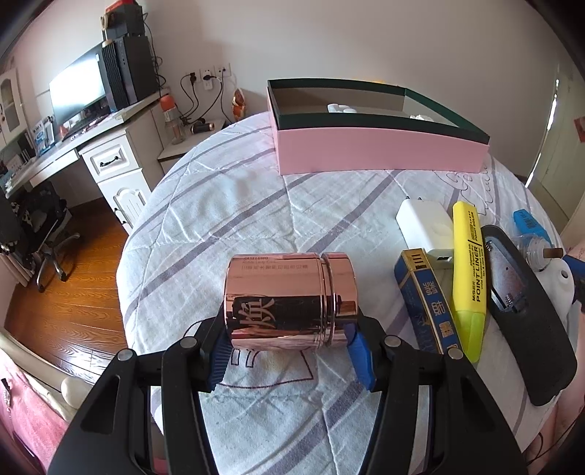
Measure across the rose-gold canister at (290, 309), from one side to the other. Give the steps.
Physical span ≈ 4.2 cm
Opposite edges: (289, 253), (292, 349)
Apparent span = √((292 - 289)² + (349 - 253)²) = 96 px
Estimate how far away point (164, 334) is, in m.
0.107
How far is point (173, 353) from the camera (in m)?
0.066
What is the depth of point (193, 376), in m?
0.061
